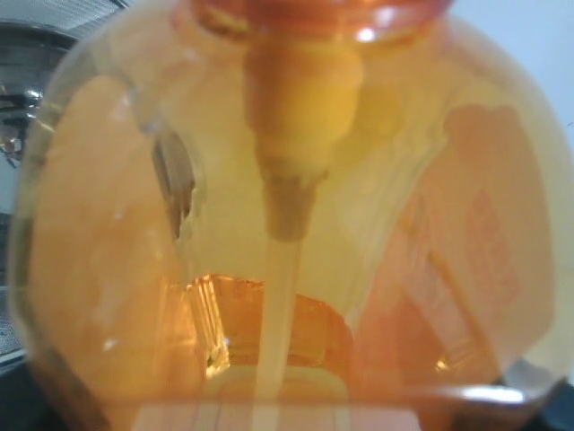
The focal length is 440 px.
How much distance lies between the surface at [56, 49] and the surface at [518, 57], point to point? Give it in metres.
Answer:
about 0.308 m
What is the depth value of the surface at [561, 37]? Give it in metres.
Answer:
about 0.304 m
Is it the surface at [64, 58] or the surface at [518, 57] that's farther from the camera?
Answer:
the surface at [518, 57]
How far does the camera sit from the surface at [56, 49]? Give it in metres.
Answer:
about 0.235 m
Kindly provide the distance between the surface at [561, 37] and the surface at [64, 58]. Give it in metres.
Answer:
about 0.316 m
